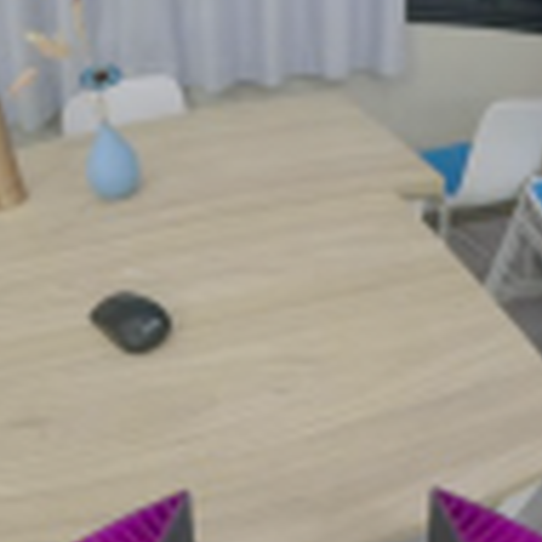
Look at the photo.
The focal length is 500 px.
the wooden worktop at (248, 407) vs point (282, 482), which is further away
the wooden worktop at (248, 407)
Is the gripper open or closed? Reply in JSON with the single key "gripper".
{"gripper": "open"}
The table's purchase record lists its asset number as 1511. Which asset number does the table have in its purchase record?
Asset number 1511
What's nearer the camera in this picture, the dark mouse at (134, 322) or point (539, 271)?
the dark mouse at (134, 322)
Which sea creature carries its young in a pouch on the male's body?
The male seahorse carries its young in a pouch.
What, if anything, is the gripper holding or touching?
The gripper isn't holding or touching anything.
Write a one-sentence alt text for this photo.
A gripper with purple-lined fingers reaches over a pale wooden table with a black computer mouse and a small blue vase on it.
